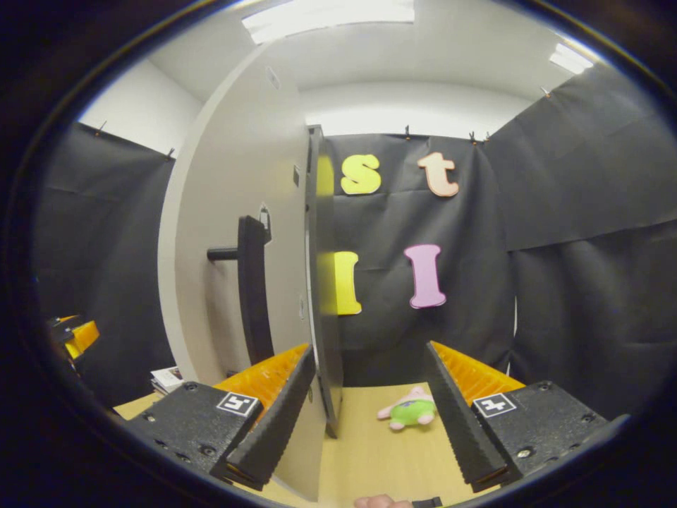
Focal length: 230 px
Input: between pixel column 377, row 427 and pixel column 442, row 207 which is further from camera
1) pixel column 377, row 427
2) pixel column 442, row 207
Output: 2
Input: From the camera's point of view, how much farther is pixel column 465, row 293 than pixel column 232, row 205?
1) 1.99 m
2) 1.12 m
3) 3.52 m
4) 0.64 m
Output: 4
Input: How far is pixel column 285, row 159 to pixel column 340, row 290?
1) 0.69 m
2) 1.03 m
Output: 1
